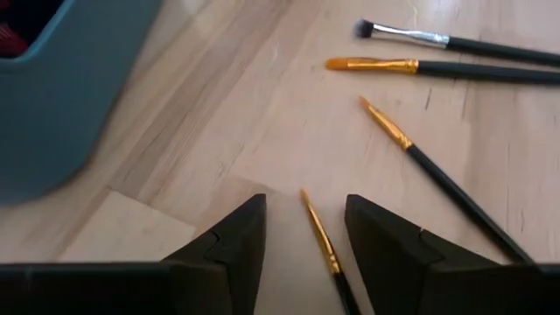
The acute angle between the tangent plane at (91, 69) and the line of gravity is 10°.
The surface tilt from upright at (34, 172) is 9°.
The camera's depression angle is 61°.
